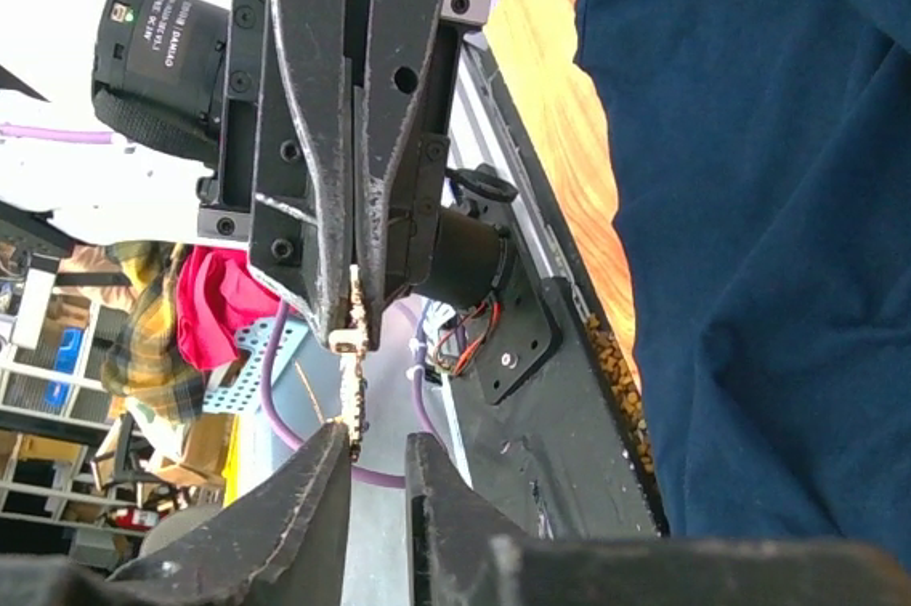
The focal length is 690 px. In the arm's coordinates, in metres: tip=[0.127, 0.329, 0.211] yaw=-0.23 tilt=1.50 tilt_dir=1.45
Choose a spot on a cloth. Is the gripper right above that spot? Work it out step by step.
Cloth: at (847, 111)
Where the gripper would land: (865, 563)
Gap right in the image ≈ 0.060 m, after correcting for the viewing angle (in raw pixels, the point is left of the landing spot)
Gap up in the image ≈ 0.163 m
Image right, in the arm's axes = (cos(yaw), sin(yaw)) = (cos(-0.23), sin(-0.23)) = (0.974, -0.228)
Image up, in the arm's axes = (-sin(yaw), cos(yaw)) = (0.228, 0.974)
Move = gap right * image right + gap up * image up = 0.060 * (0.974, -0.228) + 0.163 * (0.228, 0.974) = (0.096, 0.145) m
Goal = tip + move = (0.127, 0.329) + (0.096, 0.145) = (0.223, 0.474) m
Length of the move = sqrt(0.096^2 + 0.145^2) = 0.174 m
Lined up (within 0.02 m)? 0.174 >= 0.02, so no
